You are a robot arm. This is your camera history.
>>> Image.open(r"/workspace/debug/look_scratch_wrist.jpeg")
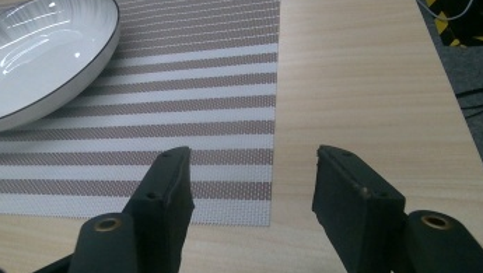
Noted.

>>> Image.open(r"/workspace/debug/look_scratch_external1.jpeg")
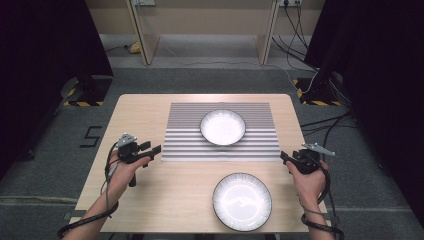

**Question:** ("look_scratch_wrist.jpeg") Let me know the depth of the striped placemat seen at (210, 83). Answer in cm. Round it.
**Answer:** ~24 cm.

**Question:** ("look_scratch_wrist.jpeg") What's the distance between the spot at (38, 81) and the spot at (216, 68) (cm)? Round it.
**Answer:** ~18 cm.

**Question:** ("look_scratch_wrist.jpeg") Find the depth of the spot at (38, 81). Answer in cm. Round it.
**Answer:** ~28 cm.

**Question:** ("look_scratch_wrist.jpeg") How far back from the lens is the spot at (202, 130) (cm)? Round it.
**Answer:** ~21 cm.

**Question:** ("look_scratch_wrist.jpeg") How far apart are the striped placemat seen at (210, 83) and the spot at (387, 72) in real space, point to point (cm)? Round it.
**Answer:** ~12 cm.

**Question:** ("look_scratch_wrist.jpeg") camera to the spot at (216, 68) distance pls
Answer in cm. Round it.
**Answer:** ~25 cm.

